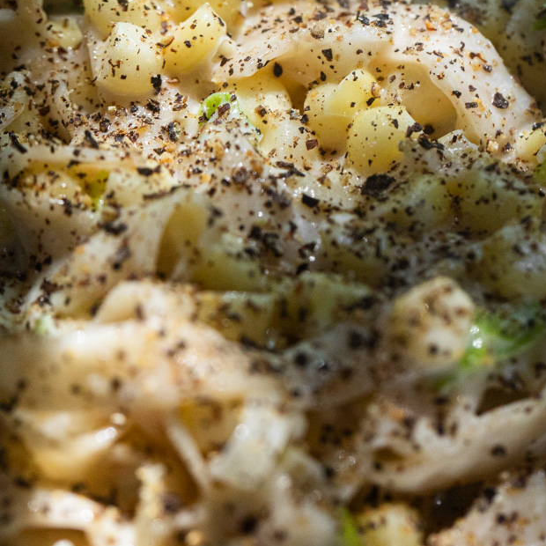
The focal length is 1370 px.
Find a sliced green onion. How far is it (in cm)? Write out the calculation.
Pixel: (497, 341)
Opposite edges: (434, 385), (541, 311)
Apparent size = √((541 - 434)² + (385 - 311)²) = 130 px
True size ≈ 1.2 cm
Depth = focal length × true size / apparent size = 1370 × 1.2 / 130 = 12.6 cm
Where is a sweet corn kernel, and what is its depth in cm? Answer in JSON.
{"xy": [433, 322], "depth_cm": 12.3}
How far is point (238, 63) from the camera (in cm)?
15.1
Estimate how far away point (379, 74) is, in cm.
15.4
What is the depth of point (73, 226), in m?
0.136
